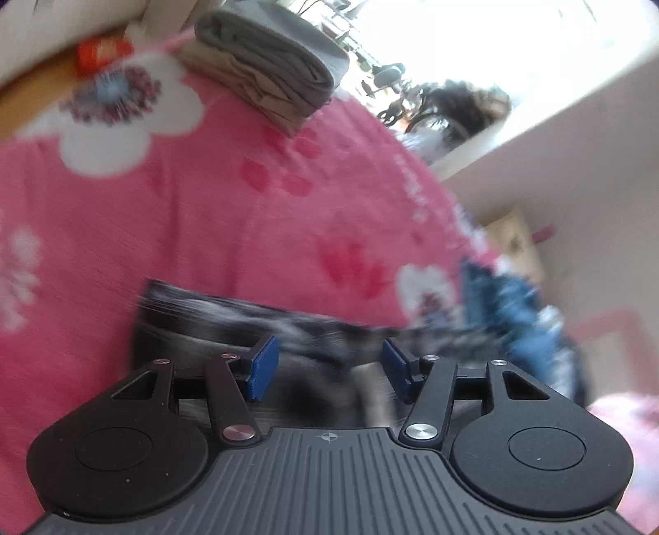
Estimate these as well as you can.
the spot at (x=503, y=110) depth from viewpoint (m): 1.55
camera proximity the spot at (x=329, y=9) vs the spot at (x=155, y=74): spot at (x=155, y=74)
depth excess of the spot at (x=494, y=217) over the spot at (x=550, y=164) (m): 0.35
more distant of the spot at (x=356, y=313) / the spot at (x=203, y=511): spot at (x=356, y=313)
the spot at (x=203, y=511) distance from the spot at (x=155, y=74) (m): 0.44
d(the spot at (x=329, y=9), the spot at (x=550, y=164)) (m): 1.66
